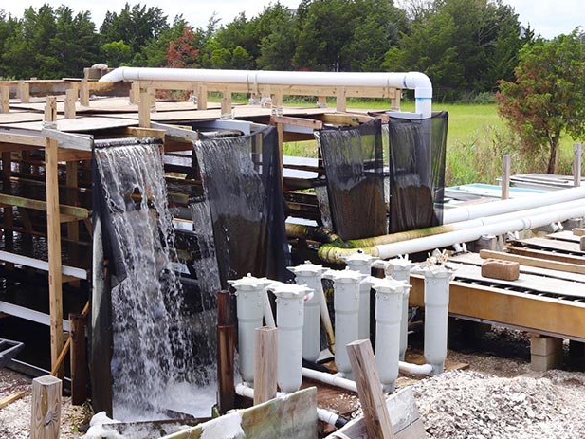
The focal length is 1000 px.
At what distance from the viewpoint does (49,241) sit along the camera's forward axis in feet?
33.1

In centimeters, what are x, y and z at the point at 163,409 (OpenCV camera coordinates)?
(-126, 185, 985)

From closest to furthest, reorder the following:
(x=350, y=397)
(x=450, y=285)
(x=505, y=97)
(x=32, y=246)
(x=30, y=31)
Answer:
(x=350, y=397), (x=450, y=285), (x=32, y=246), (x=505, y=97), (x=30, y=31)

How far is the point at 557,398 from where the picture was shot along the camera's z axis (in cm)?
898

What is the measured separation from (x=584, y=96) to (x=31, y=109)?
773 inches

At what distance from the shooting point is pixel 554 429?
27.6 ft

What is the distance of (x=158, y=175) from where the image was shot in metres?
10.0

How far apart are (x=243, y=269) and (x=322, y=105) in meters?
4.70

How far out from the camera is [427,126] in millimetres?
12100

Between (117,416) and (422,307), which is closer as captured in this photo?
(117,416)

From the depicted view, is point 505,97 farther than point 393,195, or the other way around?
point 505,97

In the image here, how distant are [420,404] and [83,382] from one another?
11.4ft

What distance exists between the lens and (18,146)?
11.5m

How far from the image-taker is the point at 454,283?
1095 centimetres

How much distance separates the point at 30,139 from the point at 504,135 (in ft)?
79.6

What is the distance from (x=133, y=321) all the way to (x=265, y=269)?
1561 mm

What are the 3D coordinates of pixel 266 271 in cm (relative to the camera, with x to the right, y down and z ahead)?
(-26, 54, 1039)

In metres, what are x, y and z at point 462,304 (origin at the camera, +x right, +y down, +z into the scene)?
(1.86, 0.94, 10.92)

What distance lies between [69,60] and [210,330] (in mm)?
43789

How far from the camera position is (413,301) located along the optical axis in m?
11.4

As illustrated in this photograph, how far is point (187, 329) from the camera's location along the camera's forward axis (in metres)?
10.0

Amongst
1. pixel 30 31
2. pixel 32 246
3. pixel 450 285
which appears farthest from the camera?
pixel 30 31

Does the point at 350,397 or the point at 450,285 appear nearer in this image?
the point at 350,397
